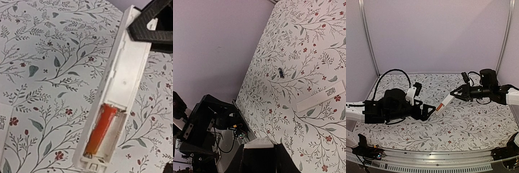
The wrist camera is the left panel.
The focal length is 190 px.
Report the depth value at the remote control near column 125, row 76. (Unit: cm) Digits only.
15.6
I'd like the distance from the camera to the spot at pixel column 16, row 44. (Unit: cm) Digits only.
41.3
What's the depth of the orange battery near column 102, row 129 in this frame, in cm? Digits only.
15.0
Straight-line distance, the remote control near column 125, row 76 to the spot at pixel column 79, row 18, in cm? Digits only.
45.1
The spot at pixel column 75, row 136 — depth, in cm? Digits only.
33.6
